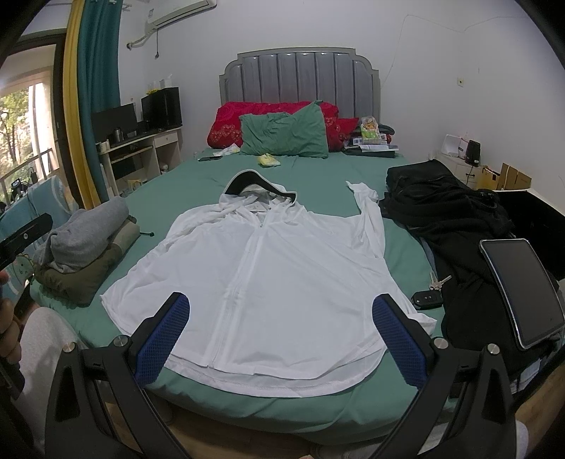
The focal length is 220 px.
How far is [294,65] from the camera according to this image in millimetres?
1472

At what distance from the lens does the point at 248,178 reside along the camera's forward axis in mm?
682

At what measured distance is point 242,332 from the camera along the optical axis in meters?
0.302

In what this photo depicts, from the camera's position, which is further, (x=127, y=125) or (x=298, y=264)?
(x=127, y=125)

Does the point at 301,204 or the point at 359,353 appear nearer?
the point at 359,353

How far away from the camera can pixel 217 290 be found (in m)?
0.380

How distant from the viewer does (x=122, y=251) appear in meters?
0.470

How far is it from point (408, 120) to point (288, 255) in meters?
2.016

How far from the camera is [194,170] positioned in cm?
113.4

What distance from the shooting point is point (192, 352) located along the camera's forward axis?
0.266 meters

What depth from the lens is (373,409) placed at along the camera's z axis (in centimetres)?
18.4

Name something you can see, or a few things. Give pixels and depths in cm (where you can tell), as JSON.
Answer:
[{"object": "tablet", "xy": [522, 290]}, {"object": "car key", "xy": [427, 300], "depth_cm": 31.1}]

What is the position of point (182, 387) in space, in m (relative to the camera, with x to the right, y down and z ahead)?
(-0.137, 0.210, 0.220)

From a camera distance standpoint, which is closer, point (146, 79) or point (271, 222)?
point (271, 222)

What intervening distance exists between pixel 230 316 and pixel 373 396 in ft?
0.801

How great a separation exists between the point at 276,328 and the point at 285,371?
7.5cm

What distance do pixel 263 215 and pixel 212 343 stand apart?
0.394m

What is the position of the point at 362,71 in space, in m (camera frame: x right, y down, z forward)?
(0.700, -1.410, 1.391)
